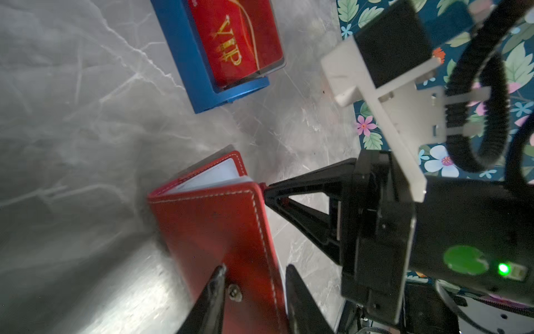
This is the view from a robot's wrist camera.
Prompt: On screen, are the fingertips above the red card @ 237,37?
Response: No

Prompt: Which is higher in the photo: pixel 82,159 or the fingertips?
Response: Pixel 82,159

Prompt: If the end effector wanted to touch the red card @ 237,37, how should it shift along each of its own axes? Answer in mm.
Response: Left 15 mm / up 105 mm / forward 90 mm

